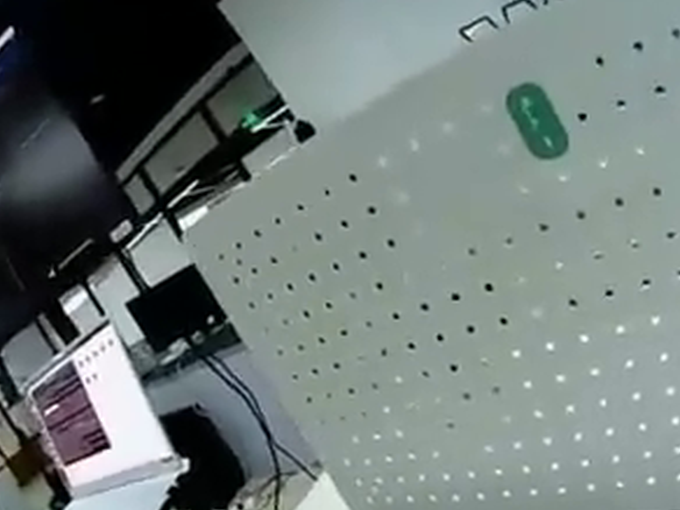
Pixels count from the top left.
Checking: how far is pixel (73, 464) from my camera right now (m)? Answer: 0.728m
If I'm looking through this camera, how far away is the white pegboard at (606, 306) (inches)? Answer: 11.1in
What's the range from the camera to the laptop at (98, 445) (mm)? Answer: 689mm
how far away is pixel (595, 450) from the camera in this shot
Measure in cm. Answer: 31.4cm
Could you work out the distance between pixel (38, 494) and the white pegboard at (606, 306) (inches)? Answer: 179.2in
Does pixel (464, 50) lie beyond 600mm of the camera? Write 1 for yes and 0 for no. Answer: 0
